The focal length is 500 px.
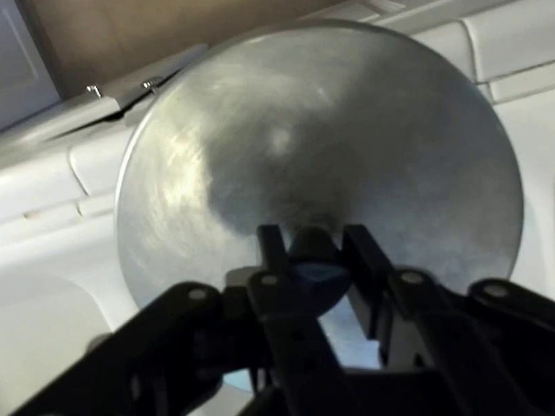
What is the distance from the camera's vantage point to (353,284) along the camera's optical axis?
15.7 centimetres

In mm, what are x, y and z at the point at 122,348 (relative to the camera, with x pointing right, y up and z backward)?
(-31, -28, -97)

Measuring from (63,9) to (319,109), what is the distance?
1275 mm

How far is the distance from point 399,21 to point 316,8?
77.7 cm

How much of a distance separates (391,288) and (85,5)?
131.0cm

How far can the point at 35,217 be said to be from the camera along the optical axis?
0.414 meters

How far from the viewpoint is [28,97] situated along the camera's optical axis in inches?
42.03

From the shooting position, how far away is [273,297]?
0.120 m

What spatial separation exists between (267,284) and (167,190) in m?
0.066

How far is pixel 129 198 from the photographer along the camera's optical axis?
0.175m

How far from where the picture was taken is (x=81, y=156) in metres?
0.385

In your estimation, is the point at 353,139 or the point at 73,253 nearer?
the point at 353,139

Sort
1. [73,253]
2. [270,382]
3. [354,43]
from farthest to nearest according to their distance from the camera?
[73,253] → [354,43] → [270,382]

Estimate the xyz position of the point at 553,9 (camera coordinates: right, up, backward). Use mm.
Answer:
(173, 125, -333)

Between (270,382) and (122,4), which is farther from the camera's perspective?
(122,4)

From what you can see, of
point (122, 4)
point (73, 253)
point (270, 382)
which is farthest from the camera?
point (122, 4)

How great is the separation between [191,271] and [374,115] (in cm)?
8.4

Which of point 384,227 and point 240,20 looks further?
point 240,20

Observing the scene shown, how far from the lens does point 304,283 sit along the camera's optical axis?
0.498ft

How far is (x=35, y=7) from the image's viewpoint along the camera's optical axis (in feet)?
3.985

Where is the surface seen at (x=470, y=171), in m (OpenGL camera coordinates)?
(0.065, 0.012, -0.178)

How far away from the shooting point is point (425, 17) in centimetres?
44.1

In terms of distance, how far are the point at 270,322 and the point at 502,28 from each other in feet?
1.022
